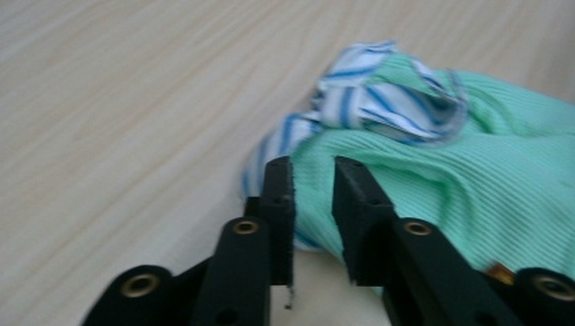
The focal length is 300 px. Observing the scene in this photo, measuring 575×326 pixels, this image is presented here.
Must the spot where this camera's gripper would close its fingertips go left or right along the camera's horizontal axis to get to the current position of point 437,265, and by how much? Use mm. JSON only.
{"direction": "right", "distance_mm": 20}

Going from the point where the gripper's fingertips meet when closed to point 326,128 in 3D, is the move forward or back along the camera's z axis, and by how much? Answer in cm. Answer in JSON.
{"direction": "forward", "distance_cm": 4.8}

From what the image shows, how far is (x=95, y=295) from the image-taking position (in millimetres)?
136

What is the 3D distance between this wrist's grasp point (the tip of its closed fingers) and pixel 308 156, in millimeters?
37

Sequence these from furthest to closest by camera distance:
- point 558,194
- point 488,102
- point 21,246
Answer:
point 488,102, point 21,246, point 558,194

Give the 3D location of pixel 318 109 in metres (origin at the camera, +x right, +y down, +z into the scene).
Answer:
(0.017, -0.031, 0.170)

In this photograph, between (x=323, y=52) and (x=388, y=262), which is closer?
(x=388, y=262)

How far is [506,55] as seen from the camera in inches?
8.01

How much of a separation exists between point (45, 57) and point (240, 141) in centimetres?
15.5

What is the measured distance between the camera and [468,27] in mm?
216

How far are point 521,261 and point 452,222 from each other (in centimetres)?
2.8

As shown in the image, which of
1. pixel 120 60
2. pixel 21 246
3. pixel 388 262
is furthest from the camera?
pixel 120 60

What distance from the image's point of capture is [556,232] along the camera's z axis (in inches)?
4.50

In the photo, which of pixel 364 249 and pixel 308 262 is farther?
pixel 308 262

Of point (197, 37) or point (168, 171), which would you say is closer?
point (168, 171)

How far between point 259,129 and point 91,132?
0.330 feet

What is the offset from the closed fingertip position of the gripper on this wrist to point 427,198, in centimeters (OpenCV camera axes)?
(5.8, 1.0, 2.8)

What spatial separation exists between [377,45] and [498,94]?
78 mm

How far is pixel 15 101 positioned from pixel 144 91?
0.08 metres

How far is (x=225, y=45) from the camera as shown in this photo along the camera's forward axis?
207mm

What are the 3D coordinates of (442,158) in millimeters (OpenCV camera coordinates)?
(72, -2, 136)

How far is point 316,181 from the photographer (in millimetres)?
143

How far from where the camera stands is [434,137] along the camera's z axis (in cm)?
15.1

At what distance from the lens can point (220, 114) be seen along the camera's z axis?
0.591 ft

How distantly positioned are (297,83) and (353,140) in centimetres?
6.5

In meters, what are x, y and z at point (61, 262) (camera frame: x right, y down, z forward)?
(-0.110, 0.048, 0.142)

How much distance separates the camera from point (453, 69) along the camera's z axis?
0.18 metres
